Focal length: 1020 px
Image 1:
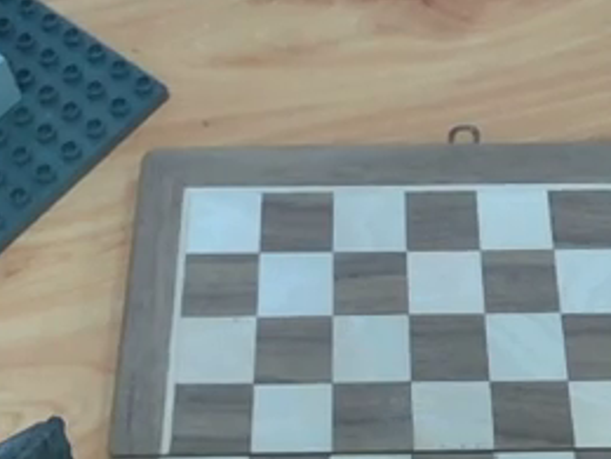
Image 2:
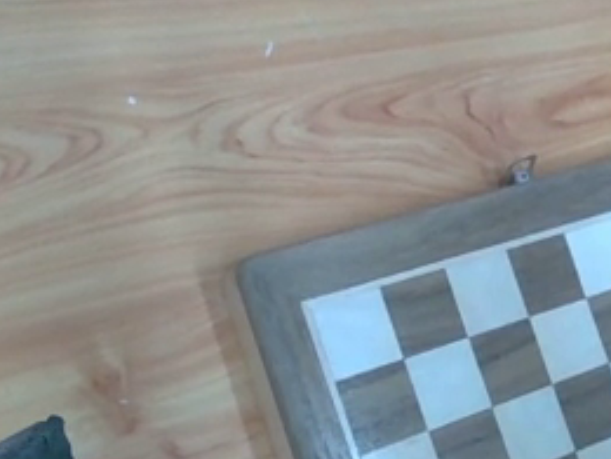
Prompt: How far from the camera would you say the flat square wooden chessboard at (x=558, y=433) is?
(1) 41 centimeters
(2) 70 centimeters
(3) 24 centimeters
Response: 1

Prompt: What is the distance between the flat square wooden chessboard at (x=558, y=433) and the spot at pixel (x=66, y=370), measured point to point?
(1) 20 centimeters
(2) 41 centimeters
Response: 1

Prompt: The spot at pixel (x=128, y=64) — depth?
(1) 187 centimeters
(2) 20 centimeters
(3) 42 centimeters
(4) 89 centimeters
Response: 3

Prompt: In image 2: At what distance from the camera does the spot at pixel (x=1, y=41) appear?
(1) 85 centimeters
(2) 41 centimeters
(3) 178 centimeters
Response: 2

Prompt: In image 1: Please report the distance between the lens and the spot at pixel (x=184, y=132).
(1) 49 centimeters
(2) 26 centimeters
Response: 1

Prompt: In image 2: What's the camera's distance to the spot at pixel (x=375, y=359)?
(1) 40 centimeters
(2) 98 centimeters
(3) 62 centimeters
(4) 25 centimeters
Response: 1

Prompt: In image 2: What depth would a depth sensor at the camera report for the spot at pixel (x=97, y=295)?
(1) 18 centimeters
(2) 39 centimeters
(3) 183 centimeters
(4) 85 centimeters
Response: 2

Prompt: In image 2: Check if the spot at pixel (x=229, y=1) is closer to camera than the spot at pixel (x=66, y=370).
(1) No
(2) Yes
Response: 1

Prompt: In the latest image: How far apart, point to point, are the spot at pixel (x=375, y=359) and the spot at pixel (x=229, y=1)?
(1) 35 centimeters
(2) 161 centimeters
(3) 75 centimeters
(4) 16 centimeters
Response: 4

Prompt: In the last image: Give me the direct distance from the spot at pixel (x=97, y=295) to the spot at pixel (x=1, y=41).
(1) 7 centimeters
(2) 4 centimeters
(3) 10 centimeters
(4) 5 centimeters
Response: 3

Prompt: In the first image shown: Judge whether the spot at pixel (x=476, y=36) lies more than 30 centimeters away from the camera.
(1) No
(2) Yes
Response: 2

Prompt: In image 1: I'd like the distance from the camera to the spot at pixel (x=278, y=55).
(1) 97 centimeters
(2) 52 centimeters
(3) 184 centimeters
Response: 2

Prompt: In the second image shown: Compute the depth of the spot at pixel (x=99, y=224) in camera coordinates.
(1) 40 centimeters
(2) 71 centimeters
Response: 1

